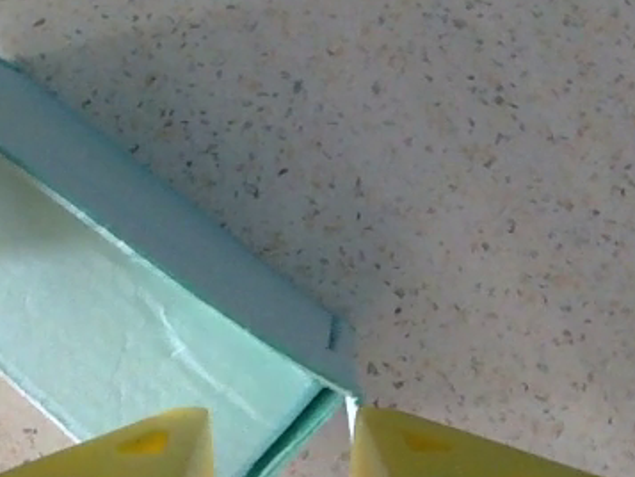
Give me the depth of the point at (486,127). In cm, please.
23.3 cm
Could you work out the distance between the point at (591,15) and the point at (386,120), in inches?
3.0 in
